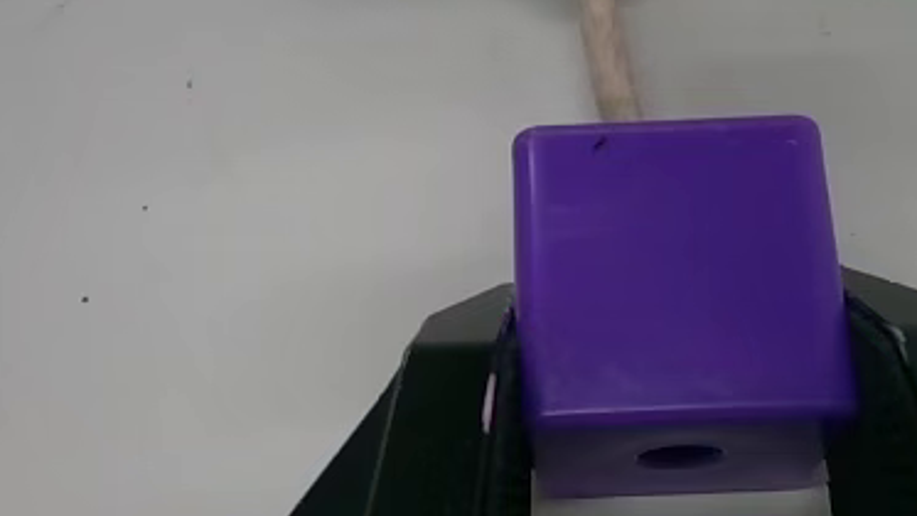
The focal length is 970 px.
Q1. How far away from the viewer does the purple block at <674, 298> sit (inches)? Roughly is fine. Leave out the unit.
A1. 3

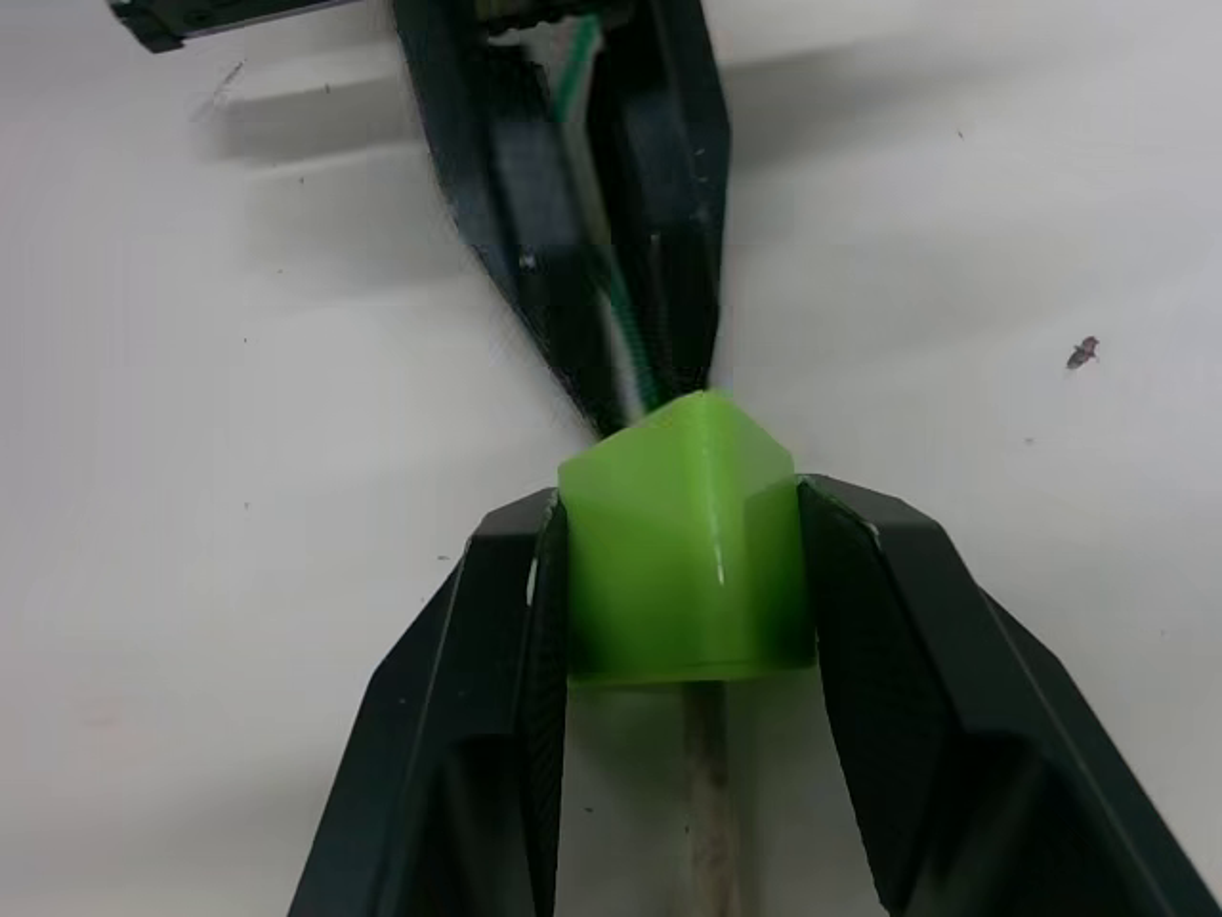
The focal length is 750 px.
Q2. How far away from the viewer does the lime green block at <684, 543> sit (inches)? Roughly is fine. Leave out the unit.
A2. 3

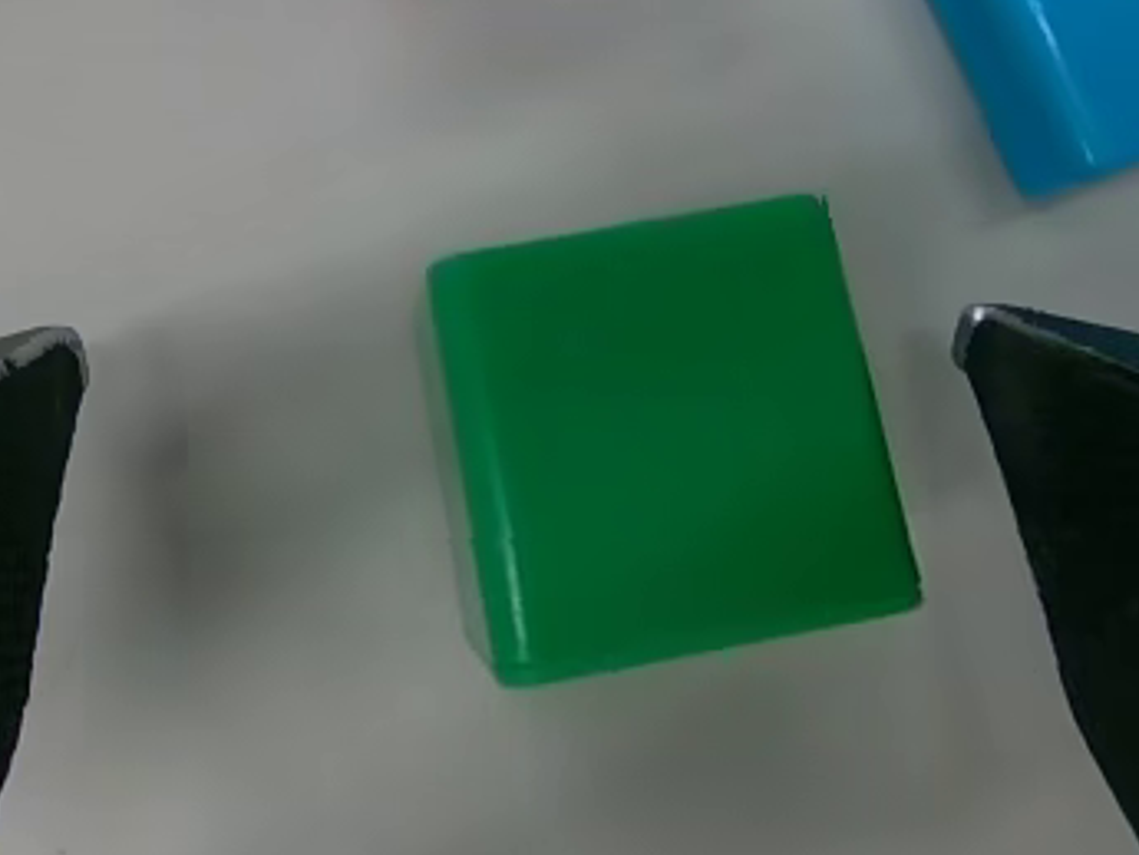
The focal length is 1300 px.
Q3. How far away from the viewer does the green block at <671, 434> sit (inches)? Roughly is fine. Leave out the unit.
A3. 4

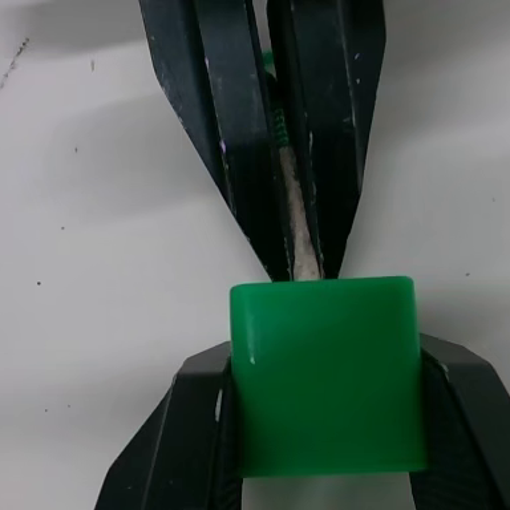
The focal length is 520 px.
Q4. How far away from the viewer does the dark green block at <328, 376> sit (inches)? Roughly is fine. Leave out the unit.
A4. 3

